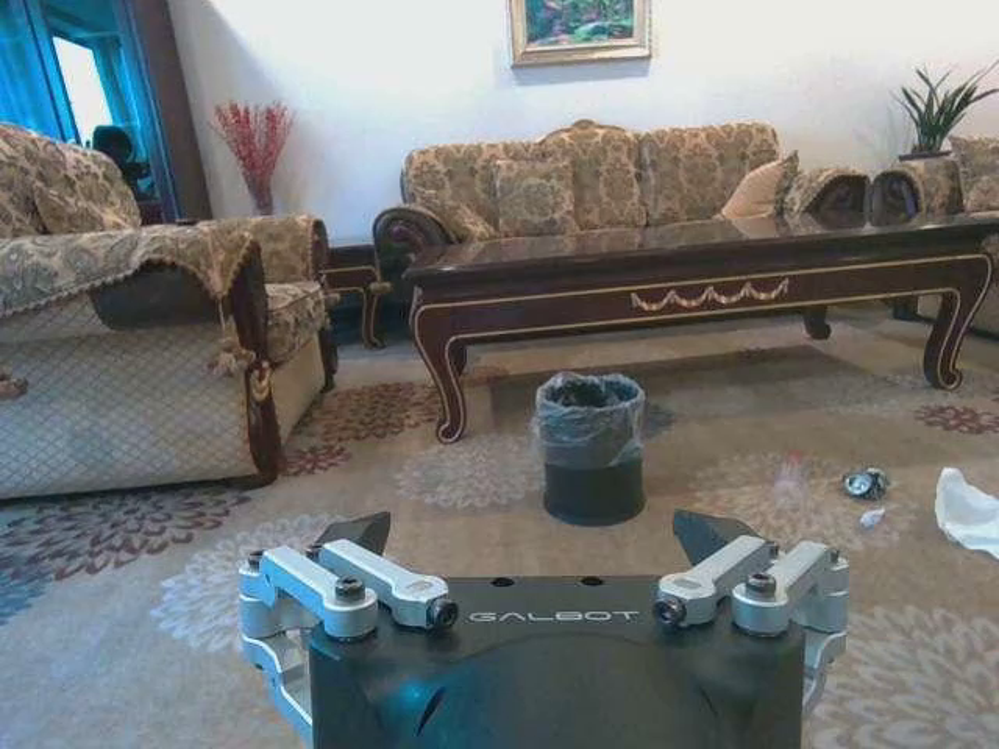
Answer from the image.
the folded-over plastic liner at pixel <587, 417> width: 0.7 feet.
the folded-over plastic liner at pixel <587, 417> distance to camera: 4.0 feet.
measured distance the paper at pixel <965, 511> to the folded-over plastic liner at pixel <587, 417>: 2.5 feet.
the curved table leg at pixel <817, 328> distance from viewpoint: 8.3 feet.
